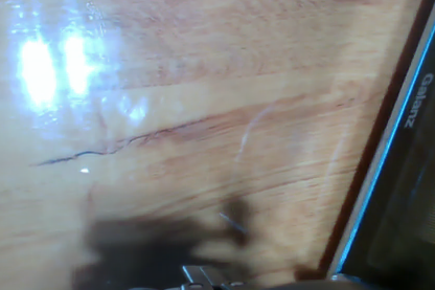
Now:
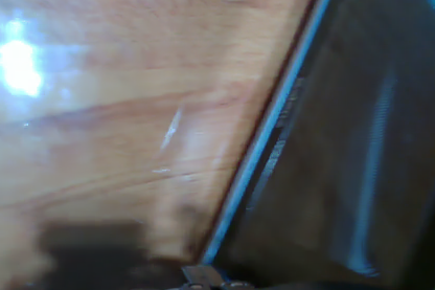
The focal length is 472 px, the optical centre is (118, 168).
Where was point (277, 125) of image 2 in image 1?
[404, 125]
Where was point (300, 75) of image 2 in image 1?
[426, 72]
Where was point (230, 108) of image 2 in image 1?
[347, 109]
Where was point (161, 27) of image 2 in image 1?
[271, 32]
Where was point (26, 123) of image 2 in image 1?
[141, 137]
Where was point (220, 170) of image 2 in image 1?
[339, 173]
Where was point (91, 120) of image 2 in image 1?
[204, 131]
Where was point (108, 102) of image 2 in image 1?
[220, 111]
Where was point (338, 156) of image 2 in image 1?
out of view
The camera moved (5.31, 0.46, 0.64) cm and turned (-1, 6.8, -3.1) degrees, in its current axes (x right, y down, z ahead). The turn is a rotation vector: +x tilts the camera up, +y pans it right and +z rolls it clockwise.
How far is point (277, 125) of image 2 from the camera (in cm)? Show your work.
Same point in image 1: (404, 125)
Lens distortion: small
Corrected for the turn = (404, 125) rotated by (1, -6.8, 3.1) degrees = (335, 133)
Parallax in x = 335 - 277 = 58 px
Pixels from centre = 335 - 118 = 217 px
Depth = (focal length * move right - pixels from centre * move ahead) / parallax = (472 * 5.31 - 217 * 0.64) / 58 = (2506.32 - 138.88) / 58 = 2367.44 / 58 = 40.8 cm
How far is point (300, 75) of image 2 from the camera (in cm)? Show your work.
Same point in image 1: (426, 72)
Lens distortion: small
Corrected for the turn = (426, 72) rotated by (1, -6.8, 3.1) degrees = (357, 84)
Parallax in x = 357 - 300 = 57 px
Pixels from centre = 357 - 118 = 239 px
Depth = (focal length * move right - pixels from centre * move ahead) / parallax = (472 * 5.31 - 239 * 0.64) / 57 = (2506.32 - 152.96) / 57 = 2353.36 / 57 = 41.3 cm
